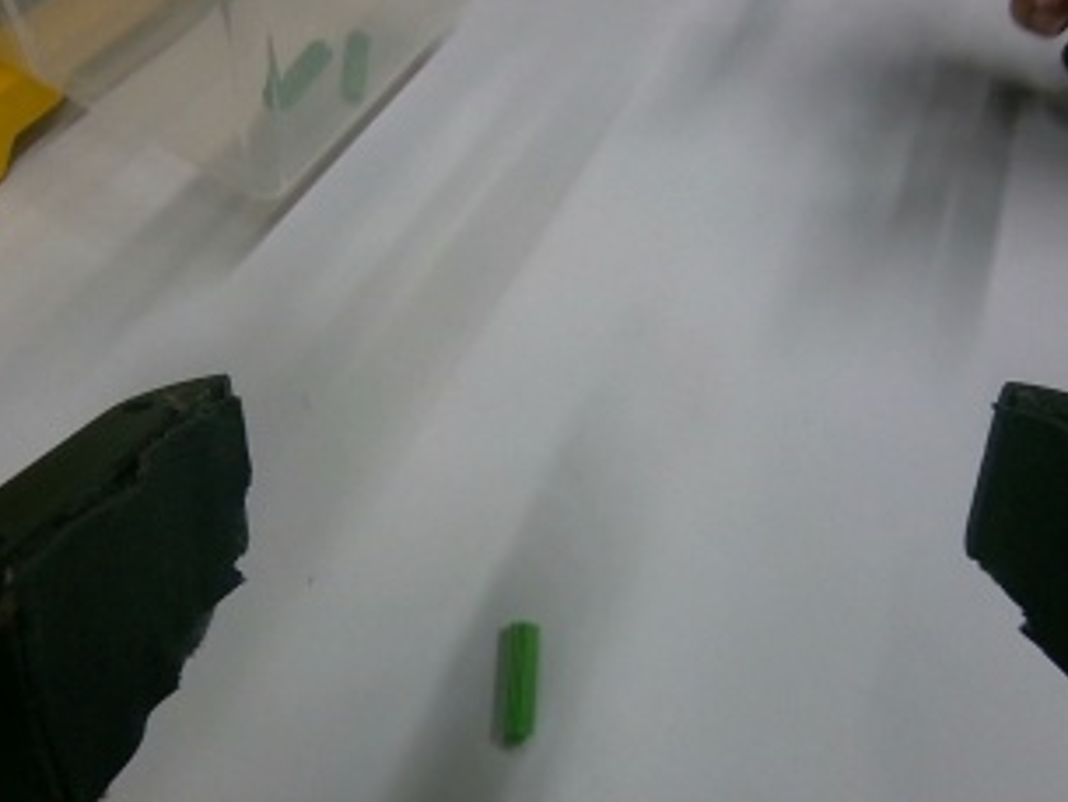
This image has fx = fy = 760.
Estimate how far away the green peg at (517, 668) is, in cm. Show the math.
Real span ≈ 2.6 cm
Edges: (514, 748), (519, 622)
Span in pixels = √((519 − 514)² + (748 − 622)²) = 126 px
Distance from the camera = focal length × real span ÷ span in pixels = 760 × 2.6 ÷ 126 = 15.7 cm
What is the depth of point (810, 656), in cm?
18.9
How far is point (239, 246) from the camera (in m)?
0.21
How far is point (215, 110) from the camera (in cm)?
16.5
